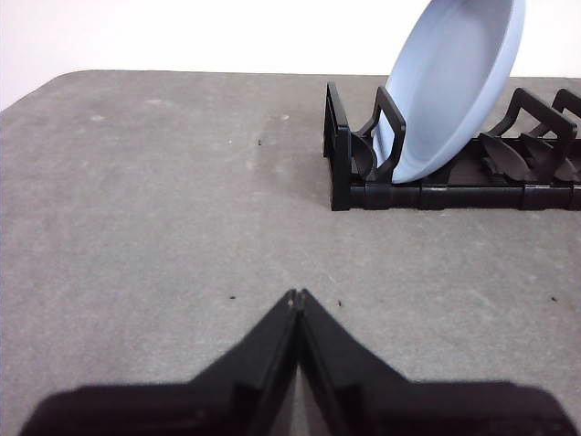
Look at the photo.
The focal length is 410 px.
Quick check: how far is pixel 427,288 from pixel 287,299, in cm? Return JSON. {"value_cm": 19.9}
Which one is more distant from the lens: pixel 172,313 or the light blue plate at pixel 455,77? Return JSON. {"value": "light blue plate at pixel 455,77"}
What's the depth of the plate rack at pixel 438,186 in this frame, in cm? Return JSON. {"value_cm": 36.4}
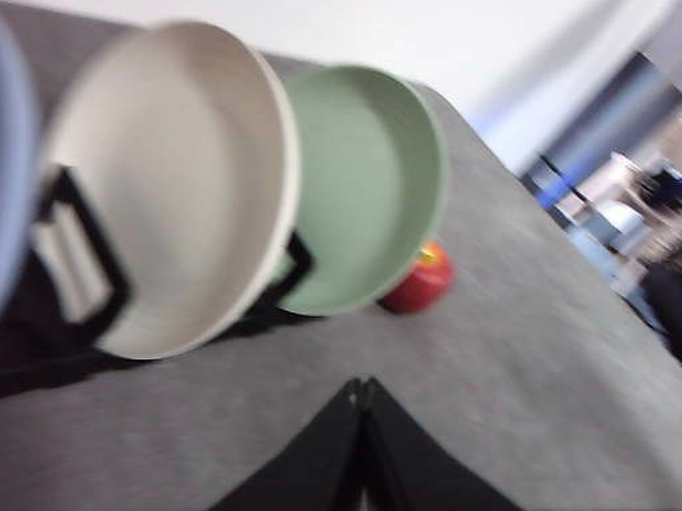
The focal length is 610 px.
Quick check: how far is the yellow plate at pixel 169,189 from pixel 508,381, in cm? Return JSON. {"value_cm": 39.3}
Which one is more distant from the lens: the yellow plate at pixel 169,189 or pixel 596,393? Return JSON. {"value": "pixel 596,393"}
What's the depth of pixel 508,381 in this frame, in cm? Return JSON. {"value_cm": 61.2}
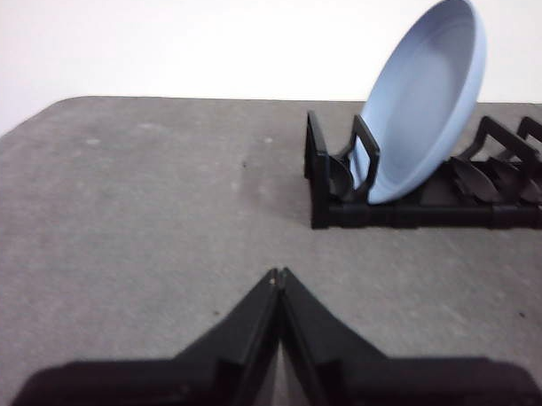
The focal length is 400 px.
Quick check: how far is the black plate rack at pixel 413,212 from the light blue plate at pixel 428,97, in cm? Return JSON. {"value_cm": 11.1}
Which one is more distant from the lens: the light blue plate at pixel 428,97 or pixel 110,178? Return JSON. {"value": "pixel 110,178"}
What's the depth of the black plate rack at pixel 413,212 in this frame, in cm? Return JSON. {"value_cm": 37.6}
